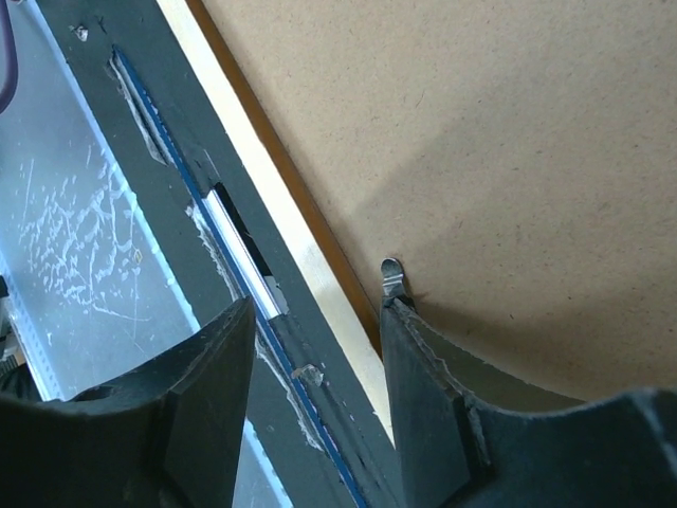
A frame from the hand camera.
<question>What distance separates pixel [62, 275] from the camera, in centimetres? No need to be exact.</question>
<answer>39 cm</answer>
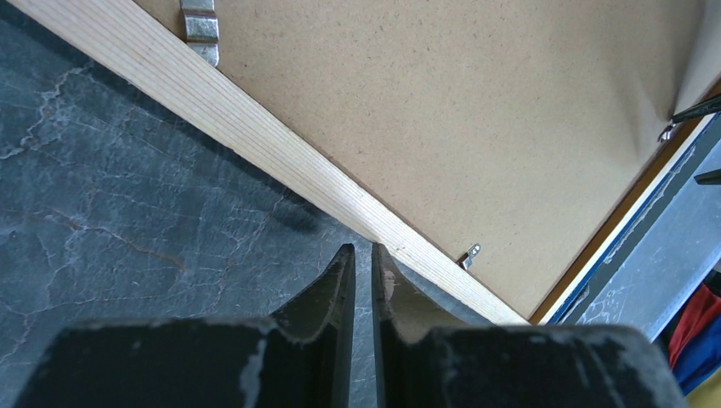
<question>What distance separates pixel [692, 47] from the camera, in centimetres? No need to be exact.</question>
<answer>24 cm</answer>
